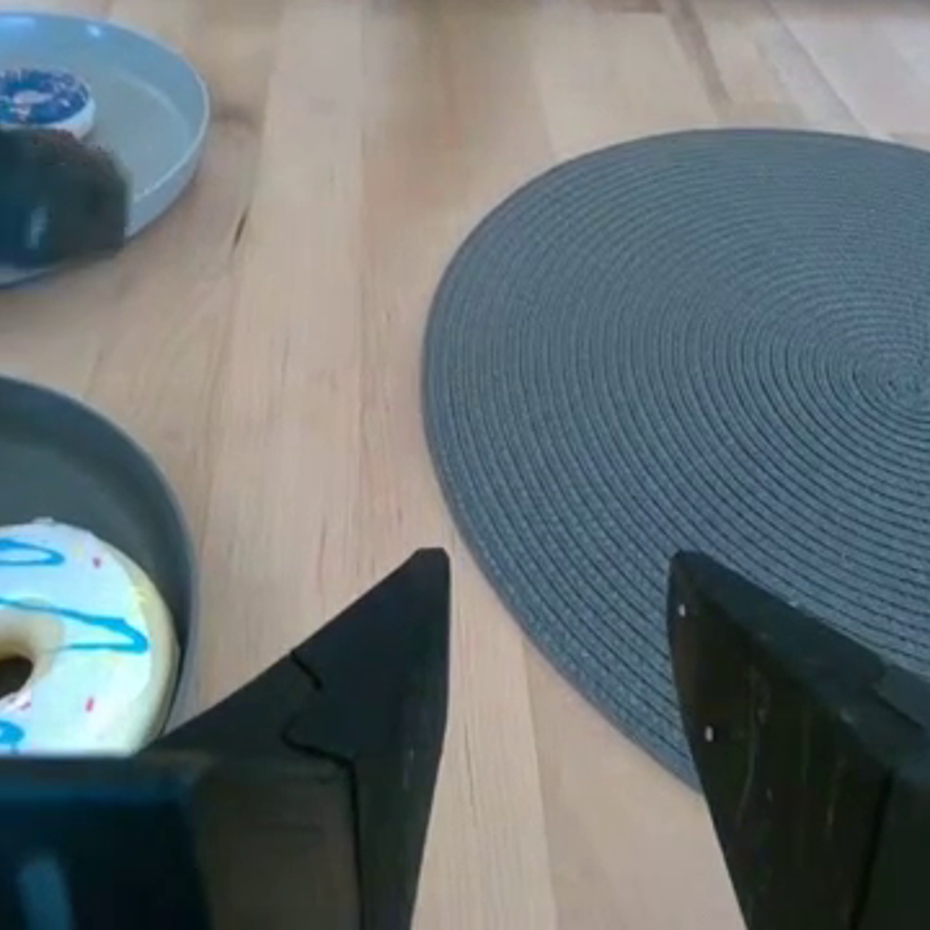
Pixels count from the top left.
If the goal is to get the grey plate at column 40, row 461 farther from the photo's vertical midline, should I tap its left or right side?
right

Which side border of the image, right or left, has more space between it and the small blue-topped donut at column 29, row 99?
right

